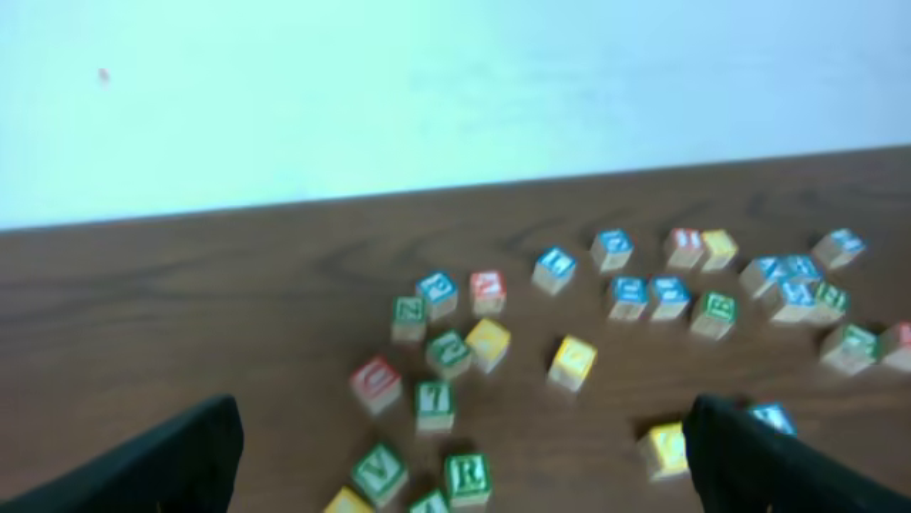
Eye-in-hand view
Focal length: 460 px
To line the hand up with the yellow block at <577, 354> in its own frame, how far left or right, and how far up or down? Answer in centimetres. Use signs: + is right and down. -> [10.4, 18.3]
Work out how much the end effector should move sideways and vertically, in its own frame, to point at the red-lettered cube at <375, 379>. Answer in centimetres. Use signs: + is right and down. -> [-6.9, 18.6]
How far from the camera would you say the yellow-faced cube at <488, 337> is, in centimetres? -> 41.1
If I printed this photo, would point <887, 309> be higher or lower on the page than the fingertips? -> Higher
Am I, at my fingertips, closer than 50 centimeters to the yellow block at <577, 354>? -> Yes
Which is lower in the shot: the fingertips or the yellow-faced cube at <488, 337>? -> The fingertips
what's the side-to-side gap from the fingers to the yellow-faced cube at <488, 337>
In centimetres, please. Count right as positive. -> 2.7
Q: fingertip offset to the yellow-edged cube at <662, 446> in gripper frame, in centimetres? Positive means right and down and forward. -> [15.9, 21.7, 18.6]
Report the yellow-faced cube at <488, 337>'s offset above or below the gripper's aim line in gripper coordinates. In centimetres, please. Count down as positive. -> 17.2
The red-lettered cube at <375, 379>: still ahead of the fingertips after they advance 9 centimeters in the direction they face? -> Yes
